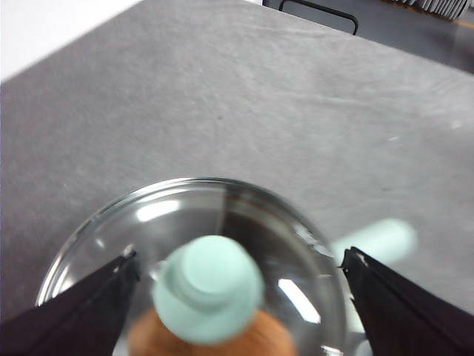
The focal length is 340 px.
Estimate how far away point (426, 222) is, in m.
0.41
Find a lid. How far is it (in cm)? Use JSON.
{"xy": [195, 259], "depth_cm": 13.9}
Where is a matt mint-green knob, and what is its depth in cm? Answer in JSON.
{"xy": [209, 288], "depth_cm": 13.6}
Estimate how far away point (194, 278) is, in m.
0.14
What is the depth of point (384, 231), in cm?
39.2
